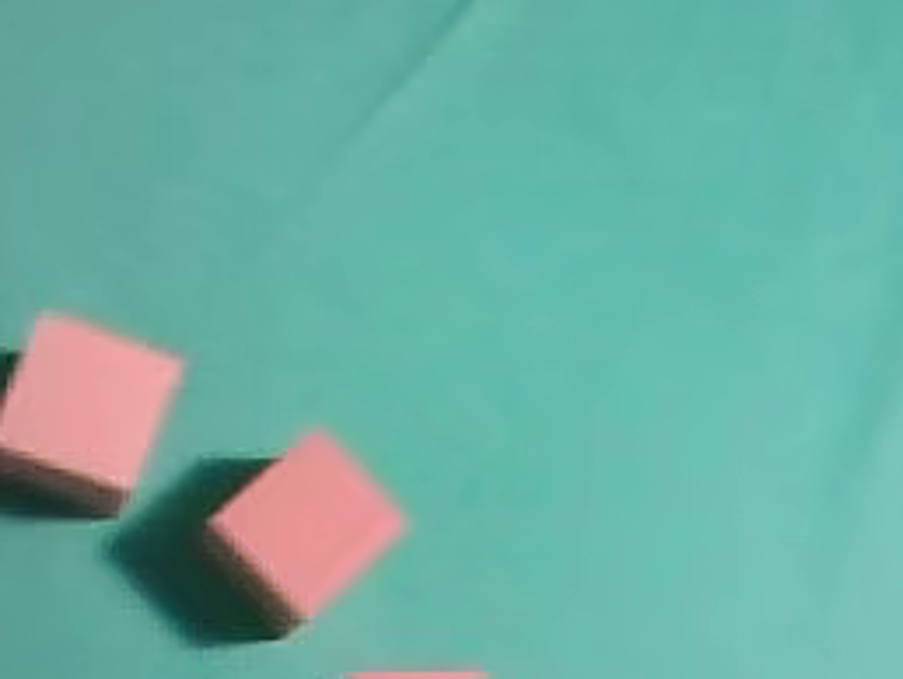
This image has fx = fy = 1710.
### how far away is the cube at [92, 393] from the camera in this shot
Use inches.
14.2 inches

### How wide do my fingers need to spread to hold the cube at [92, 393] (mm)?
30 millimetres

